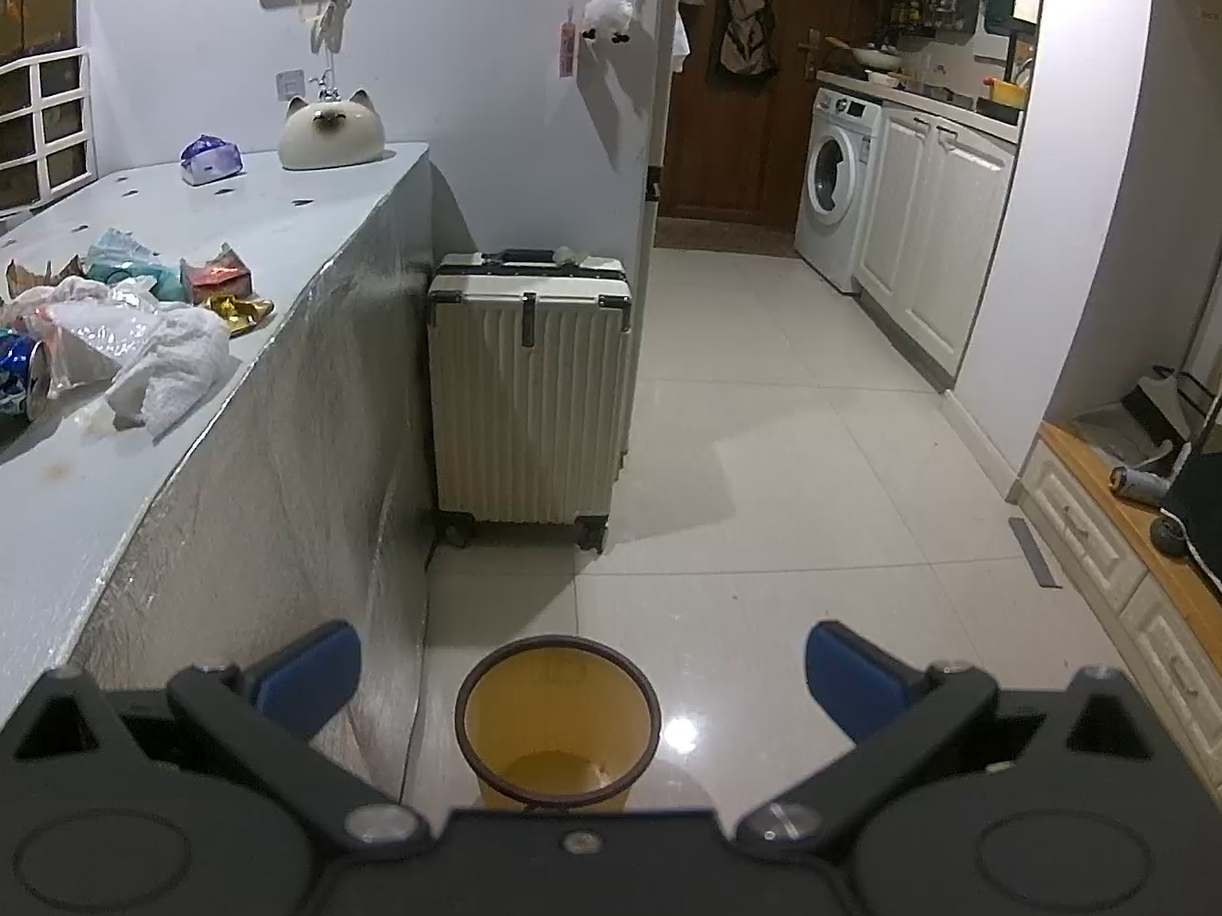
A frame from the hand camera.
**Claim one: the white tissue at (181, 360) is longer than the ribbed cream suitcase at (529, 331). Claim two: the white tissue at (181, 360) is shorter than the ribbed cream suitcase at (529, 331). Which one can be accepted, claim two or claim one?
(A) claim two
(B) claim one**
A

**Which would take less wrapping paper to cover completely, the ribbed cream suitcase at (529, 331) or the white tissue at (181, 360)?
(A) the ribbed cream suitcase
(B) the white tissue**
B

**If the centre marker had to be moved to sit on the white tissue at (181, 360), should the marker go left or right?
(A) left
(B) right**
A

